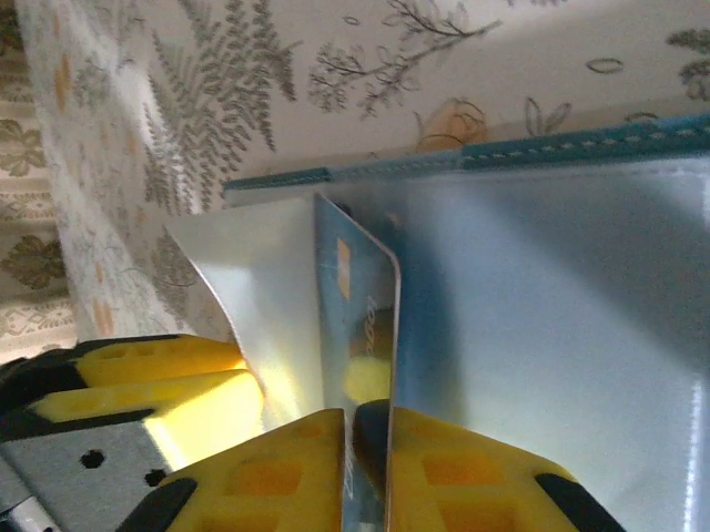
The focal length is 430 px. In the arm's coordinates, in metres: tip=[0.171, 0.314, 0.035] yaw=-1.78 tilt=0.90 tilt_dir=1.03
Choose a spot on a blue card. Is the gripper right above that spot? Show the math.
Blue card: at (361, 321)
Spot straight below the gripper: (423, 401)
Gap right in the picture ≈ -0.008 m
Gap up in the picture ≈ 0.021 m
Picture right, in the arm's axes = (cos(yaw), sin(yaw)) = (cos(-1.78), sin(-1.78)) = (-0.208, -0.978)
Picture up, in the arm's axes = (-sin(yaw), cos(yaw)) = (0.978, -0.208)
Move = gap right · picture right + gap up · picture up = -0.008 · (-0.208, -0.978) + 0.021 · (0.978, -0.208) = (0.022, 0.003) m
Goal = tip + move = (0.171, 0.314) + (0.022, 0.003) = (0.193, 0.317) m
Length of the move = √(0.022² + 0.003²) = 0.022 m
Lined up (within 0.02 m)? 0.022 ≥ 0.02, so no
